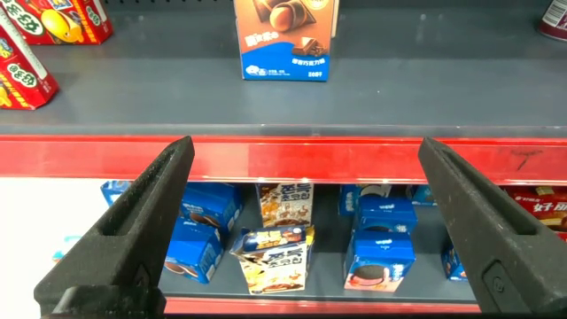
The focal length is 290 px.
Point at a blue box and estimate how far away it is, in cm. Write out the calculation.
Location: (285, 40)
Opposite edges: (238, 40), (330, 40)
Size in the image = 330 - 238 = 92 px
Real size ≈ 8.1 cm
Distance from the camera = focal length × real size / size in the image = 290 × 8.1 / 92 = 25.5 cm
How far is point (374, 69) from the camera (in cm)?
29.8
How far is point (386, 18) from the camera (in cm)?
39.1
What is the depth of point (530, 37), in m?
0.349
